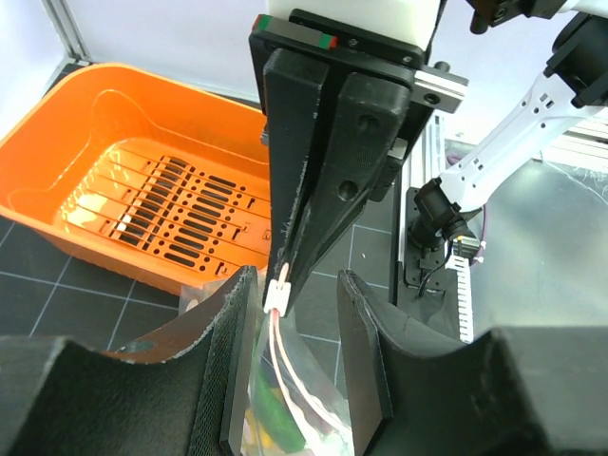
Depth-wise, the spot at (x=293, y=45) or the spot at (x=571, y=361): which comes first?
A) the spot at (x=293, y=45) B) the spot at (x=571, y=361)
B
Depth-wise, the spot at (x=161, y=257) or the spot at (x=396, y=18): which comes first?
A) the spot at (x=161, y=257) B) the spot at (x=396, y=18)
B
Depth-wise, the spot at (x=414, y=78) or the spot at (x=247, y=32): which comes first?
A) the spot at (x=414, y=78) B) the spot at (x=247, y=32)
A
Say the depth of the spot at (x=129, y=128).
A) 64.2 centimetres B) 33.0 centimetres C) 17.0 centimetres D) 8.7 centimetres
A
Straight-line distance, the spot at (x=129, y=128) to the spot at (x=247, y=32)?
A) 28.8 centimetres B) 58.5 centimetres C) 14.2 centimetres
A
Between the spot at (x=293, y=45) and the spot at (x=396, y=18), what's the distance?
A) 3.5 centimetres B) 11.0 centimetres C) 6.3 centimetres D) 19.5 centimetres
A
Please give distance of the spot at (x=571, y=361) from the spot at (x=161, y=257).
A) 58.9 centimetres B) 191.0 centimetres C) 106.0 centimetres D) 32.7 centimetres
A
